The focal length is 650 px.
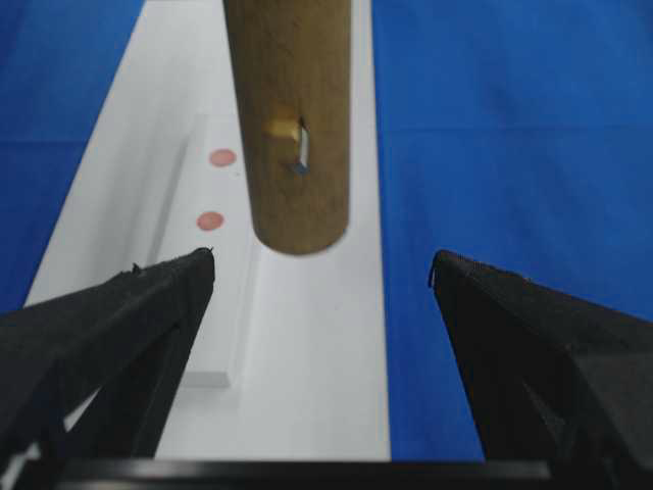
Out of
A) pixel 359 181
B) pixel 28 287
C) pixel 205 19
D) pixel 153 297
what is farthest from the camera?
pixel 205 19

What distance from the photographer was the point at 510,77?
21.48 inches

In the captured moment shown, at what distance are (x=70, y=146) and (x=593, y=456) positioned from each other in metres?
0.492

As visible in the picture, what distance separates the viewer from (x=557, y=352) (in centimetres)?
9.4

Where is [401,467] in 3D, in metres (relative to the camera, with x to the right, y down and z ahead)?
(0.010, 0.027, 0.079)

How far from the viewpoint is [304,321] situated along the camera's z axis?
387 mm

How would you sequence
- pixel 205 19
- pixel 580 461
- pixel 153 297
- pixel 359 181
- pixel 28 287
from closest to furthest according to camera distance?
1. pixel 580 461
2. pixel 153 297
3. pixel 28 287
4. pixel 359 181
5. pixel 205 19

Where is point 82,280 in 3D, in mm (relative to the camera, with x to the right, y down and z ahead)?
(-149, 24, 415)

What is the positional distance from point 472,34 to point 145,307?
1.767ft

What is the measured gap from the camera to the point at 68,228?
1.465 feet

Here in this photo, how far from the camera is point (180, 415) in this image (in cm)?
34.9

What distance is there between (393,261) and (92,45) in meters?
0.372

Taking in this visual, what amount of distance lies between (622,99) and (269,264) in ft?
1.055

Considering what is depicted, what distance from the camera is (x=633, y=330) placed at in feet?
0.330

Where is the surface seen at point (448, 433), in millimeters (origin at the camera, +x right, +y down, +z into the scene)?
(70, 100, 341)

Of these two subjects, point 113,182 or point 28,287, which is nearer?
point 28,287

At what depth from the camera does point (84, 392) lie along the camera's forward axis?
0.098 m

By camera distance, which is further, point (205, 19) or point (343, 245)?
point (205, 19)

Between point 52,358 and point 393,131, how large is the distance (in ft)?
1.435

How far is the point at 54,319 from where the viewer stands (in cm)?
10.8

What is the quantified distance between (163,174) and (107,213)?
0.052m

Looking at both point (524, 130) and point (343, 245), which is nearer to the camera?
point (343, 245)

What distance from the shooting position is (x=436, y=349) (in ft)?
1.229
